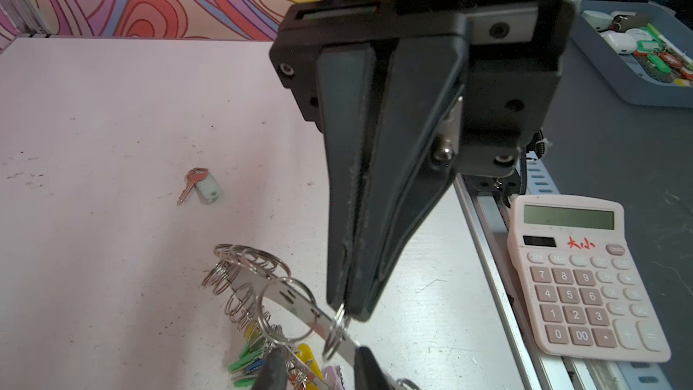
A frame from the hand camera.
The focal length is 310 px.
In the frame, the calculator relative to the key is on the right.
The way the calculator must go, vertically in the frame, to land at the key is up.
